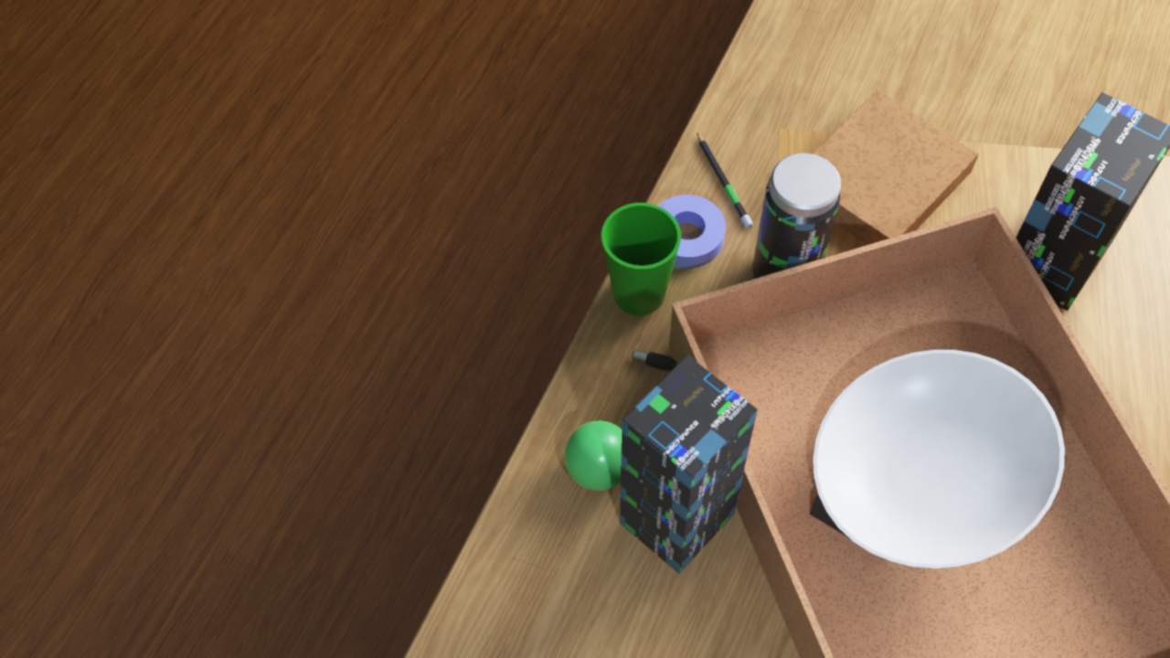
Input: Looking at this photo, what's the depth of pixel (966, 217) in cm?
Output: 112.6
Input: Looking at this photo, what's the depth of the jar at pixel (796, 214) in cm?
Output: 105.9
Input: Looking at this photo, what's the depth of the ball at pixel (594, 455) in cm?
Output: 104.3
